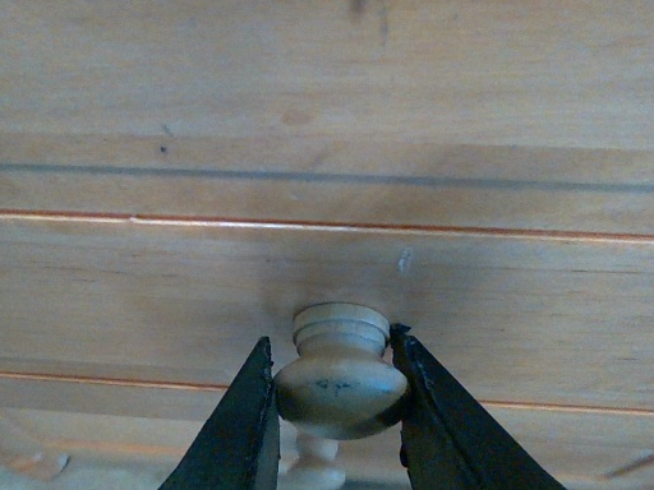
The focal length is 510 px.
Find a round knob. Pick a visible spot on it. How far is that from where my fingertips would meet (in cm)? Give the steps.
Where the fingertips would meet: at (324, 351), depth ≈ 10.0 cm
Round knob: at (339, 393), depth ≈ 8.0 cm
Ahead = object depth - fingertip depth = 8.0 - 10.0 = -2.0 cm
Right of the fingertips ≈ 0.1 cm
Down from the fingertips ≈ 0.2 cm
Distance = sqrt(ahead^2 + right^2 + down^2) = sqrt((-2.0)^2 + 0.1^2 + 0.2^2) = 2.0 cm
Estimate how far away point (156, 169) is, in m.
0.069
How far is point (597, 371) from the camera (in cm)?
11.0
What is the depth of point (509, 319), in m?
0.093
